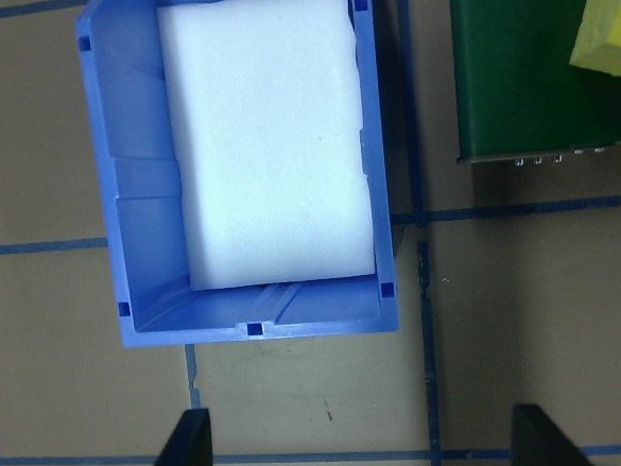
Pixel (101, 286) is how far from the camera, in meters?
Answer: around 0.51 m
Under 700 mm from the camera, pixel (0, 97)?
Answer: yes
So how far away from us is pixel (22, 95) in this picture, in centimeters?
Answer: around 50 cm
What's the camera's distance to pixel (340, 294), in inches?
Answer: around 16 in
